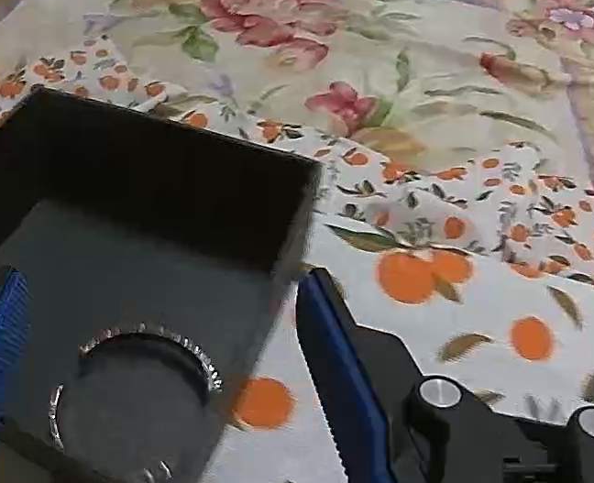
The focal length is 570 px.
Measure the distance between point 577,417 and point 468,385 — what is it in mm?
138

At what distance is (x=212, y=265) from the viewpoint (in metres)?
0.24

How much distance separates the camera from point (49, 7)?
2.851ft

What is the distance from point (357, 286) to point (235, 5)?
0.87 metres

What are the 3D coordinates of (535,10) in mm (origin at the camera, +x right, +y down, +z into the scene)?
(529, -449, 1051)

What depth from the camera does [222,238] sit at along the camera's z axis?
9.31 inches

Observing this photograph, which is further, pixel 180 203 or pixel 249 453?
pixel 180 203

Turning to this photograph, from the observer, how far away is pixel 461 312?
23.4 centimetres

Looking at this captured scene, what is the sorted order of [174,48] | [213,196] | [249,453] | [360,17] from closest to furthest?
1. [249,453]
2. [213,196]
3. [174,48]
4. [360,17]

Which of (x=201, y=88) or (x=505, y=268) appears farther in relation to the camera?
(x=201, y=88)

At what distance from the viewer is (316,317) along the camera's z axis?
11.2 centimetres

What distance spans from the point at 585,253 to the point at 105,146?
59.2 centimetres

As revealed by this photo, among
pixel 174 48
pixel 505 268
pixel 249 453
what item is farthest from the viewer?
pixel 174 48

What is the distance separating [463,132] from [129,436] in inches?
26.96

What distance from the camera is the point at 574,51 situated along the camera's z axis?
3.185 ft

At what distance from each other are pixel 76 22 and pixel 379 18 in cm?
54.8

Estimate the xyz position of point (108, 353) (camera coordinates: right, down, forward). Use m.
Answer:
(-0.070, 0.044, 0.205)

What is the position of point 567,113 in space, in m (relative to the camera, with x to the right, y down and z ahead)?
(0.452, -0.183, 0.833)

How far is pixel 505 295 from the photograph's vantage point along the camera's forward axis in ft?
0.79

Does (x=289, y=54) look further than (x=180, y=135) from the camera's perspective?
Yes

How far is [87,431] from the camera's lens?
0.606ft

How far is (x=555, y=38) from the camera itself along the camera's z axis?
99.7cm

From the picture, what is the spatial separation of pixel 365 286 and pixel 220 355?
68 millimetres
